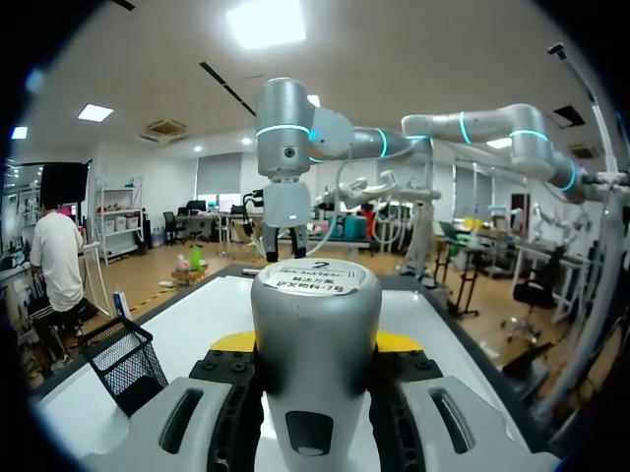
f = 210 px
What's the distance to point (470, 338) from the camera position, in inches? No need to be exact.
around 12 in
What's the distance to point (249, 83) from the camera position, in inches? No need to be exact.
around 79 in
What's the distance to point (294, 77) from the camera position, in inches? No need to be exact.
around 78 in
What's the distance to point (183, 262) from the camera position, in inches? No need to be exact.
around 85 in
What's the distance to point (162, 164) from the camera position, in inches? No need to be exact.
around 154 in
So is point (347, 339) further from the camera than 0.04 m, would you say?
yes
